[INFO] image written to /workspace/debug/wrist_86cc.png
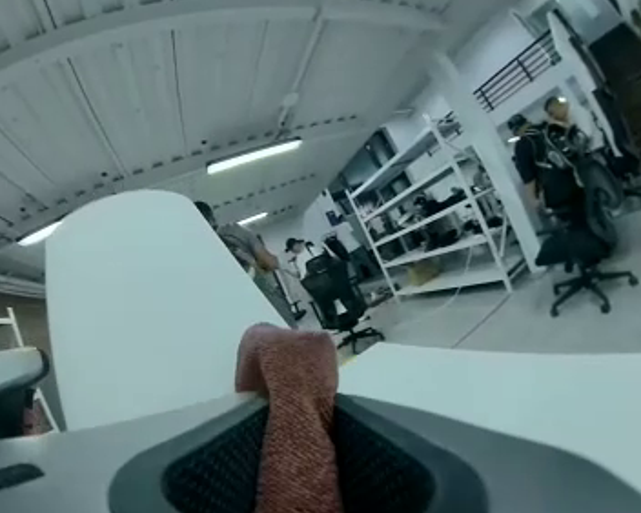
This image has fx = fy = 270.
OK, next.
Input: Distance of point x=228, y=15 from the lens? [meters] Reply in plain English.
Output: The distance between the camera and point x=228, y=15 comes out to 1.37 m.
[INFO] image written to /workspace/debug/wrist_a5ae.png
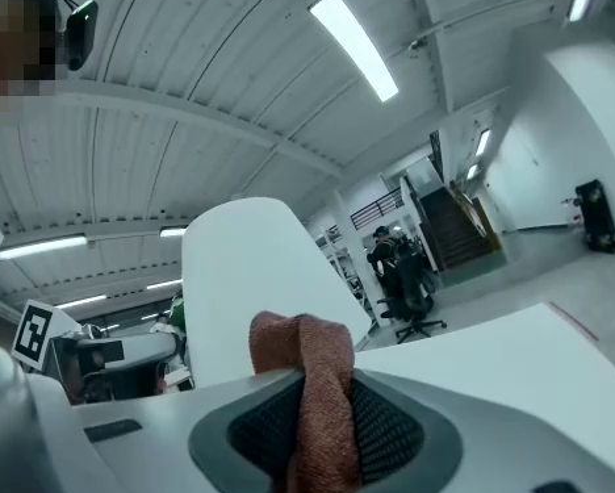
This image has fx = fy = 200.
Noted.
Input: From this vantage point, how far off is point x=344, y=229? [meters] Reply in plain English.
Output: Seen from the camera, point x=344, y=229 lies at a depth of 3.50 m.
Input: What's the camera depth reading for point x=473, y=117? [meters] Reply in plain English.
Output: From where the picture was taken, point x=473, y=117 is about 2.63 m away.
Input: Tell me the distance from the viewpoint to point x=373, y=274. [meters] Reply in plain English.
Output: Seen from the camera, point x=373, y=274 lies at a depth of 3.26 m.
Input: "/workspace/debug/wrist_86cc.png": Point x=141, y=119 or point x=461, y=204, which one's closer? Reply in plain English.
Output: From the camera's viewpoint, the closer of point x=461, y=204 and point x=141, y=119 is point x=141, y=119.
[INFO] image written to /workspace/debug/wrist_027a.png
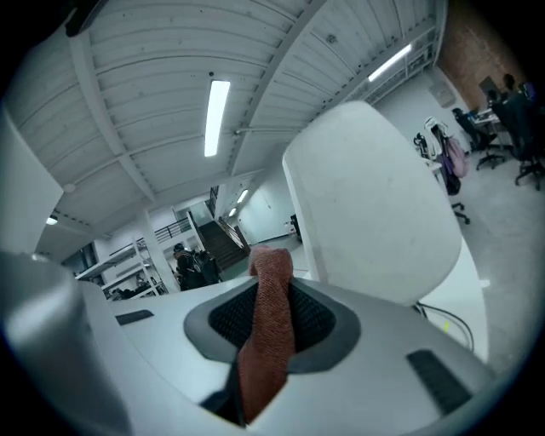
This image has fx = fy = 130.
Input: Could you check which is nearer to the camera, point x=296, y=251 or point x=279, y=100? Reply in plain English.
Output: For point x=296, y=251 versus point x=279, y=100, closer to the camera is point x=279, y=100.
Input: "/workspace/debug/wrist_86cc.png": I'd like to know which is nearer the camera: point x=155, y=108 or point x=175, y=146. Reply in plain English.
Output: Checking point x=155, y=108 against point x=175, y=146, the one with less depth is point x=155, y=108.
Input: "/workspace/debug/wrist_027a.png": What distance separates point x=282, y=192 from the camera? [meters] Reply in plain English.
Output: The distance between the lens and point x=282, y=192 is 3.84 m.
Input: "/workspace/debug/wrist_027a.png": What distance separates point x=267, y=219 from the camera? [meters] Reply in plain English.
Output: The distance from the camera to point x=267, y=219 is 5.02 m.
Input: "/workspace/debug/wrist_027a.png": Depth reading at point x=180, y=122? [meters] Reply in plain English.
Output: From where the picture was taken, point x=180, y=122 is about 1.36 m away.
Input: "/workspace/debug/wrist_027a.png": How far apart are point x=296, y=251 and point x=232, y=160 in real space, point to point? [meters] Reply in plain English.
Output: The real-world distance between point x=296, y=251 and point x=232, y=160 is approximately 2.84 m.
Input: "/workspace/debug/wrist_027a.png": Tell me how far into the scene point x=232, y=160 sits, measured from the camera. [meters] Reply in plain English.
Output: Judging by eye, point x=232, y=160 is 2.88 m from the camera.
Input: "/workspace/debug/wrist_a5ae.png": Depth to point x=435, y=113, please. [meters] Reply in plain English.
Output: The range from the camera to point x=435, y=113 is 2.42 m.
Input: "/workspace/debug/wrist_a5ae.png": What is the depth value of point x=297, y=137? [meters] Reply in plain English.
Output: The depth of point x=297, y=137 is 2.47 m.
